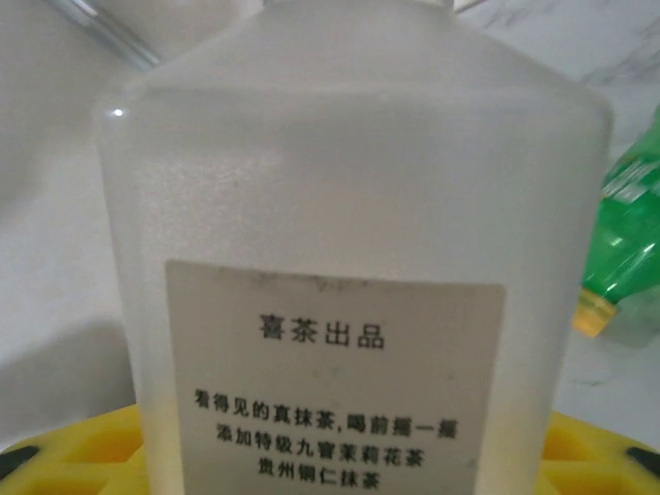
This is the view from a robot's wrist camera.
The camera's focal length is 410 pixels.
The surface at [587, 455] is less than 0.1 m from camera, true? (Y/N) Y
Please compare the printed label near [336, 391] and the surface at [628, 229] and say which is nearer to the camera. the printed label near [336, 391]
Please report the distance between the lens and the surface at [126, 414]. 0.075 m
